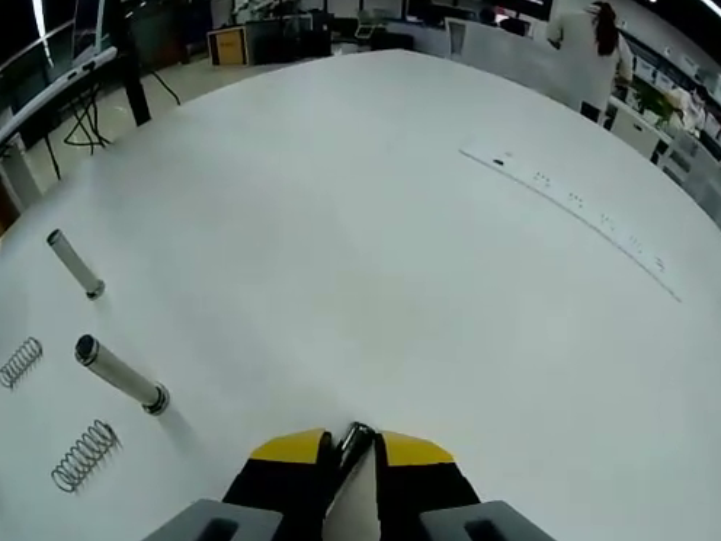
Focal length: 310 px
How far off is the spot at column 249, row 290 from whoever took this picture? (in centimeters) I'd say 16.8 centimeters.
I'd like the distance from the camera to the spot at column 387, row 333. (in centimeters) Roughly 15.5 centimeters from the viewpoint.
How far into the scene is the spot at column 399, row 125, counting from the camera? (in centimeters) About 32.9 centimeters from the camera.
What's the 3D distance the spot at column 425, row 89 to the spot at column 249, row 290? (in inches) Roughly 18.4 inches in a straight line.
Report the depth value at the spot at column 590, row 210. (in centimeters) That's 25.8 centimeters.
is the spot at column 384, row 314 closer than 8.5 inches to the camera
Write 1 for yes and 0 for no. 1
